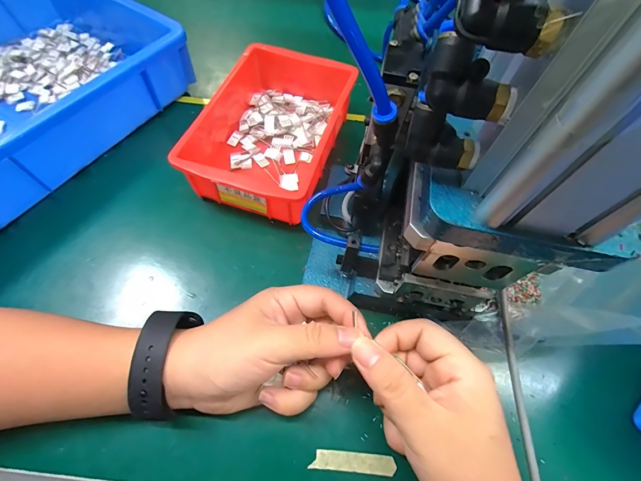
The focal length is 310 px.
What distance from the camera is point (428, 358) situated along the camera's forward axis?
207 mm

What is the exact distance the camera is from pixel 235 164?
1.156 feet

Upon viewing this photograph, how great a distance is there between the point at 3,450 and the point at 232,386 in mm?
183

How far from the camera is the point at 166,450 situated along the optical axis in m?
0.232

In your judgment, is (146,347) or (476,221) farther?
(146,347)

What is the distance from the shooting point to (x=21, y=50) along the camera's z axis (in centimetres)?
41.0

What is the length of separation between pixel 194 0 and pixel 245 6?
0.278 feet

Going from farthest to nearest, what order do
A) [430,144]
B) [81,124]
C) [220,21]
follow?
[220,21], [81,124], [430,144]

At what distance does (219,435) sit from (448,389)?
6.81 inches

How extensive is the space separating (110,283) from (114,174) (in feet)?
0.422

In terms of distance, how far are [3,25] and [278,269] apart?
1.674 ft

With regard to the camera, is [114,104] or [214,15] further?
[214,15]

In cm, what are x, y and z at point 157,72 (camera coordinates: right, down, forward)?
(-18.0, -18.5, 34.7)

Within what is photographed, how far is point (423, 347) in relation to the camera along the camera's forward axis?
210 mm

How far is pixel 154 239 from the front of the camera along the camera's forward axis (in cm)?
31.5

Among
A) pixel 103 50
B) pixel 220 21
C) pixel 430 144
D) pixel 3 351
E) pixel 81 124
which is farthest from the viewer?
pixel 220 21

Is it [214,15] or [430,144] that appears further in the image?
[214,15]

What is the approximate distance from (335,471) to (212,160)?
31.4 cm

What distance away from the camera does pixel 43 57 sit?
405mm

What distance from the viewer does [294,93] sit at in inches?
15.97

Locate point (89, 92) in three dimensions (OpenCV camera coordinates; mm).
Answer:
(-214, -137, 292)

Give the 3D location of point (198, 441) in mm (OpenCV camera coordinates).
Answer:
(-91, 151, 236)

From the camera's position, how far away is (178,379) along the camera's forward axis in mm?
204
